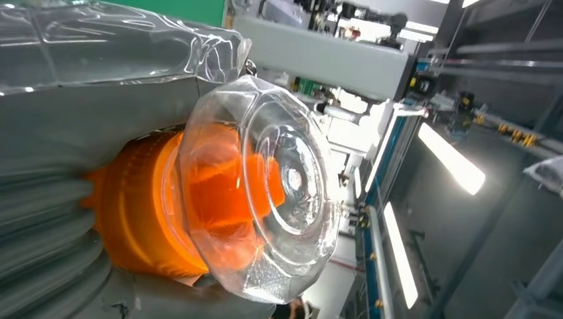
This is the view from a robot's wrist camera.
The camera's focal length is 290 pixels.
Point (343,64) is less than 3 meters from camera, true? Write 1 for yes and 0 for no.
1
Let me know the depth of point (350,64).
1.36 meters
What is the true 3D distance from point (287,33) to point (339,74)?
0.32 meters
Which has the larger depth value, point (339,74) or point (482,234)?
point (482,234)
